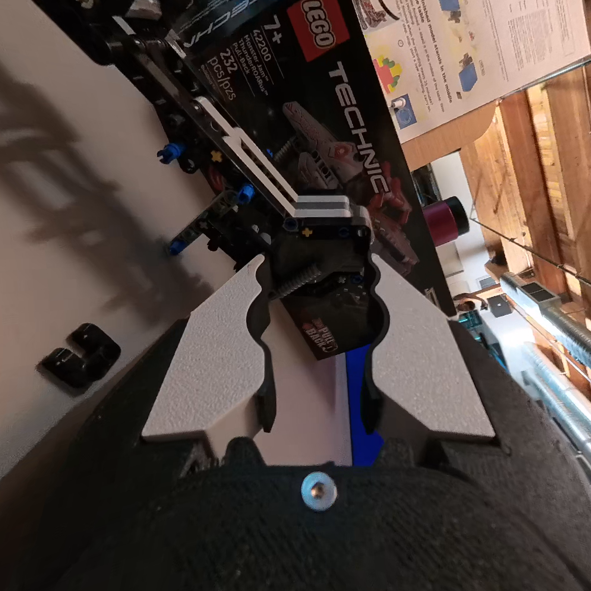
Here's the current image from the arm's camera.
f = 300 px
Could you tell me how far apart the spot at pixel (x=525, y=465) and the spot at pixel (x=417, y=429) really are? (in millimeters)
20 mm

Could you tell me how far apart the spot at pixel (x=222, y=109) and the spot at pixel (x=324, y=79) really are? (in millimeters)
99 mm

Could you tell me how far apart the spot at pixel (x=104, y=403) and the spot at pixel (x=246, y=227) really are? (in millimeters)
90 mm

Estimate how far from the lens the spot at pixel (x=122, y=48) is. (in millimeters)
92 mm

